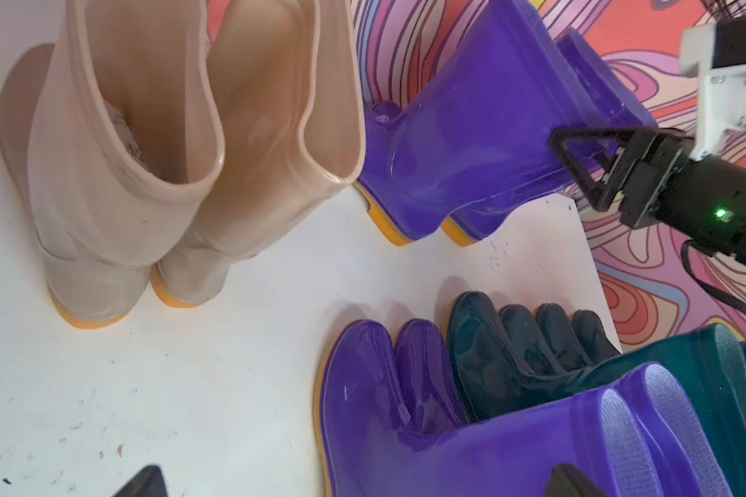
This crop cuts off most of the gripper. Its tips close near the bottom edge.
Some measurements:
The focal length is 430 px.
The side of the gripper that the purple boot at column 460, row 150 is on is the right.
From the fingertips, the distance to the glossy beige rubber boot at column 283, row 69 comes to 201 mm.
To be level with the purple boot at column 460, row 150, the gripper must still advance 377 mm.
